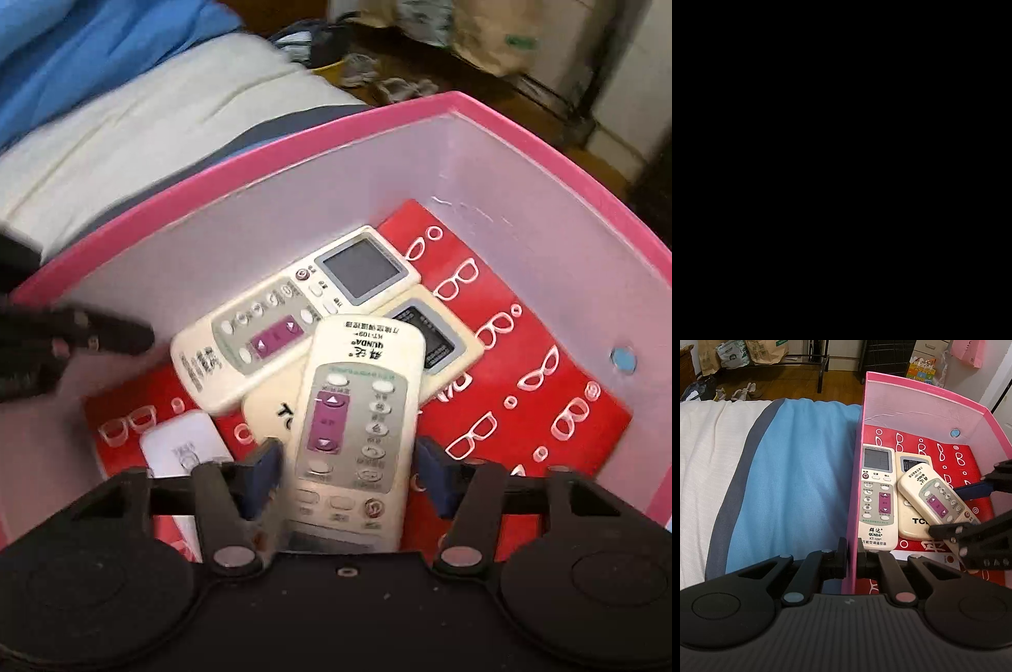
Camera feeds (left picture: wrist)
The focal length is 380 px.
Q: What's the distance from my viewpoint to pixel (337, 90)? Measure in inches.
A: approximately 16.3 in
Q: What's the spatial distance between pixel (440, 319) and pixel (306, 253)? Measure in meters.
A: approximately 0.084 m
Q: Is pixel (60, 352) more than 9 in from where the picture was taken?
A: no
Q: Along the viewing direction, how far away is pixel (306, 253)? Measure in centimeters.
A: approximately 22.2 cm
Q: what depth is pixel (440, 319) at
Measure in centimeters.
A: approximately 20.3 cm
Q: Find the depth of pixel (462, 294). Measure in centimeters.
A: approximately 21.2 cm
